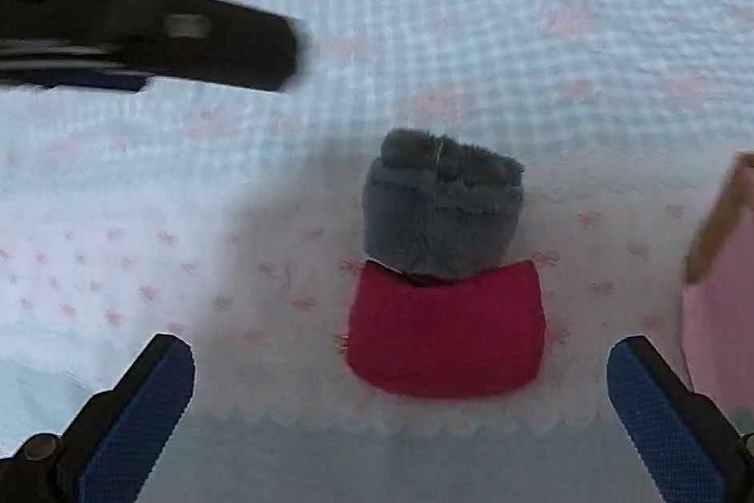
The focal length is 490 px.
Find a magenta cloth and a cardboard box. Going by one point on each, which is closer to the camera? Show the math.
Magenta cloth: pixel (469, 338), depth ≈ 24.3 cm
Cardboard box: pixel (748, 334), depth ≈ 19.4 cm
Depths: 19.4 < 24.3
Closer: cardboard box
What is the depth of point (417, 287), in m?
0.26
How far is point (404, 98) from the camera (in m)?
0.40
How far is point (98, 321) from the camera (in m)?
0.32
